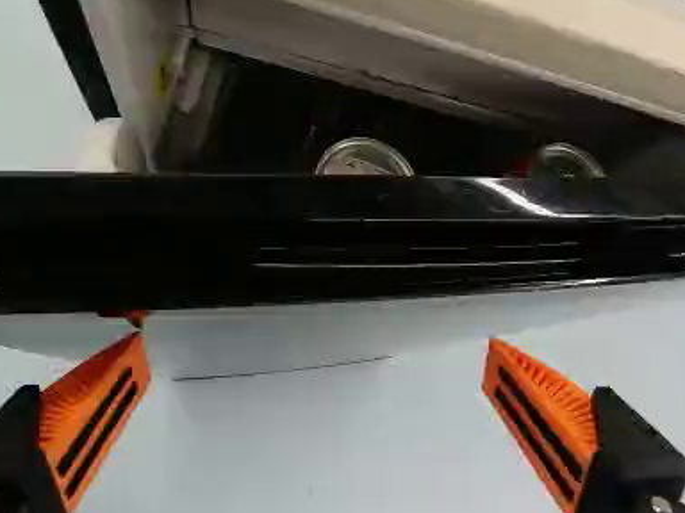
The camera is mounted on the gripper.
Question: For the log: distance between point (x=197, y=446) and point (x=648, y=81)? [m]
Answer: Roughly 0.825 metres

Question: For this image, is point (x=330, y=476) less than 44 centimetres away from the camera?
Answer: No

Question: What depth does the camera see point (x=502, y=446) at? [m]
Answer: Roughly 0.960 metres

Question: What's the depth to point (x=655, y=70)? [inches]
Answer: Roughly 7.6 inches

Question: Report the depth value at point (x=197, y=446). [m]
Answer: Roughly 0.773 metres

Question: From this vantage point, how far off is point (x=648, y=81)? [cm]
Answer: Roughly 19.9 centimetres

